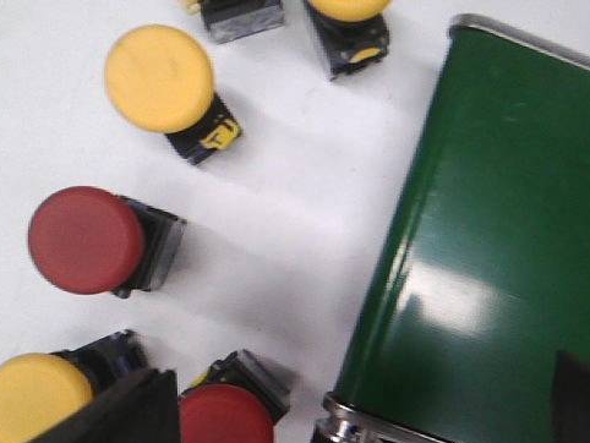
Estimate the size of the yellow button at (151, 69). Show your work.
Actual span ≈ 3.8 cm
Edges: (120, 38), (199, 118)
Span in the image = √((199 − 120)² + (118 − 38)²) = 112 px
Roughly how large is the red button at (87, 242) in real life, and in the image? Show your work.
Actual span ≈ 3.8 cm
Edges: (45, 200), (125, 280)
Span in the image = √((125 − 45)² + (280 − 200)²) = 113 px
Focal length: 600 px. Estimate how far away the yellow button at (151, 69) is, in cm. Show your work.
Distance from the camera = focal length × actual span / span in the image = 600 × 3.8 / 112 = 20.4 cm
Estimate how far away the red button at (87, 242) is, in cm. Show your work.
Distance from the camera = focal length × actual span / span in the image = 600 × 3.8 / 113 = 20.2 cm
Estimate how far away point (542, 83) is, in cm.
22.6
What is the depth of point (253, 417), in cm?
21.5
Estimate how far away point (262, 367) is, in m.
0.287
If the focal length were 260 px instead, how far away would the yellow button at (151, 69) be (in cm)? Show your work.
Distance from the camera = focal length × actual span / span in the image = 260 × 3.8 / 112 = 8.8 cm
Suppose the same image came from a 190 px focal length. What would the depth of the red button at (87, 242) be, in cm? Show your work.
Distance from the camera = focal length × actual span / span in the image = 190 × 3.8 / 113 = 6.4 cm
